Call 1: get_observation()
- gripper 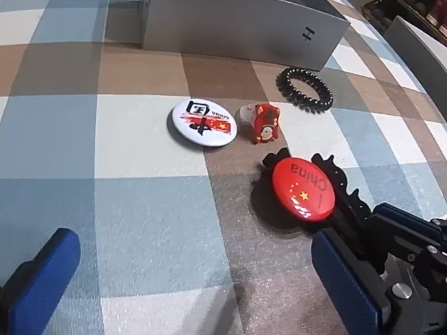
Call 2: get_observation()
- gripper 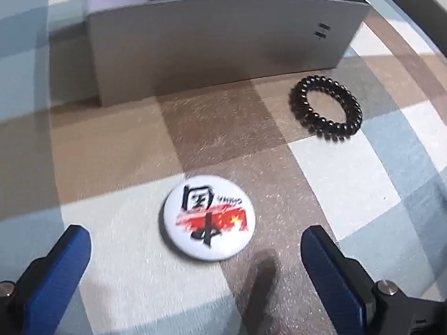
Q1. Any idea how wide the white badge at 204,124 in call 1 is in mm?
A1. 43

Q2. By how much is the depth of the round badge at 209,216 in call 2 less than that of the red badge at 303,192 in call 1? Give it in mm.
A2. 23

